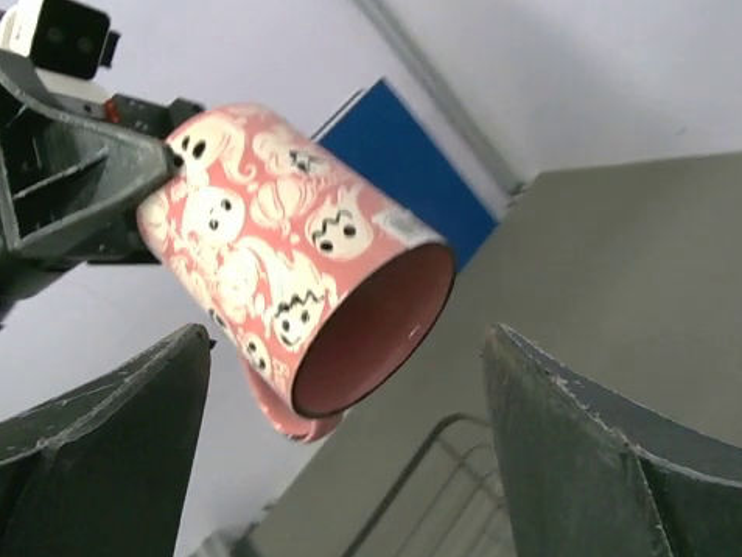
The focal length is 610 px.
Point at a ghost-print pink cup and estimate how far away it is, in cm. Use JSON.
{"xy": [321, 277], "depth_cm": 20.0}
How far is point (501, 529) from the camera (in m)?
0.543
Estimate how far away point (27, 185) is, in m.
0.266
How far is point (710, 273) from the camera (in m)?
0.596
